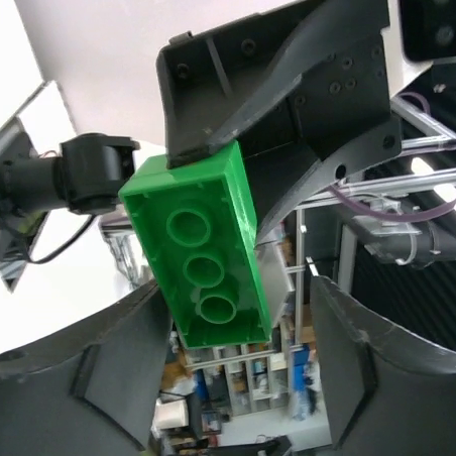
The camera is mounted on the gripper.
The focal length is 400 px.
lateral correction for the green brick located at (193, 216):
Left: 15 mm.
